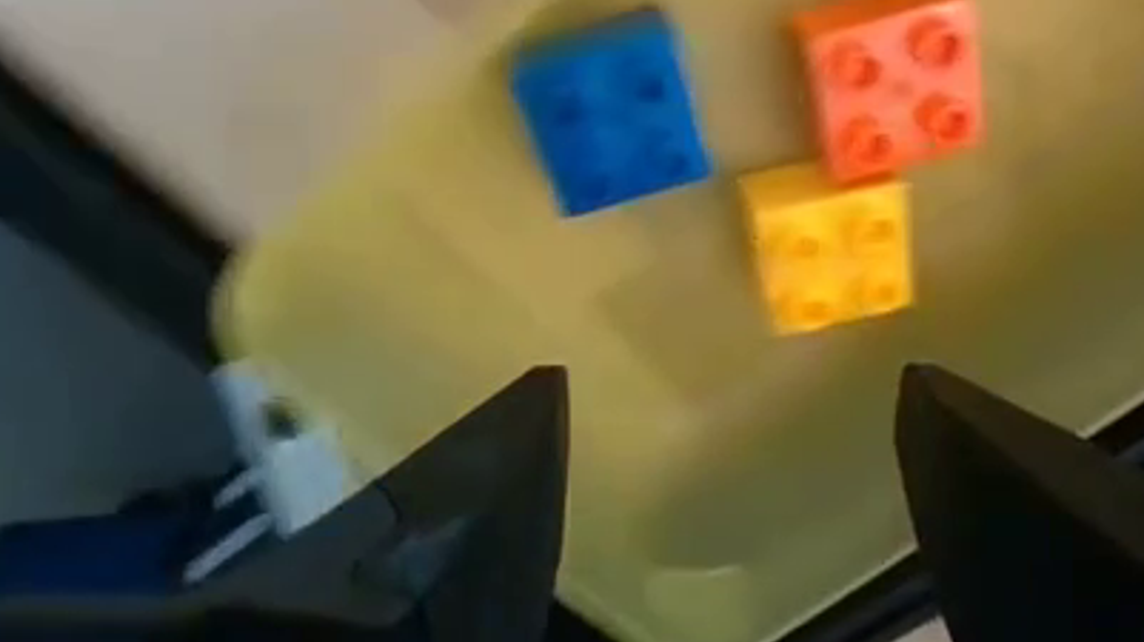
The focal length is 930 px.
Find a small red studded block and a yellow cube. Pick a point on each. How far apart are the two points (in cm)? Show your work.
Small red studded block: at (894, 38), depth ≈ 17.7 cm
Yellow cube: at (828, 232), depth ≈ 19.3 cm
Gap across the image ≈ 3.8 cm
Depth gap = 19.3 - 17.7 = 1.6 cm
Distance = √(gap across the image² + depth gap²) = √(3.8² + 1.6²) = 4.1 cm
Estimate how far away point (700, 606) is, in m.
0.197
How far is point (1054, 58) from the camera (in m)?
0.202
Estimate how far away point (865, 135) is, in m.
0.184
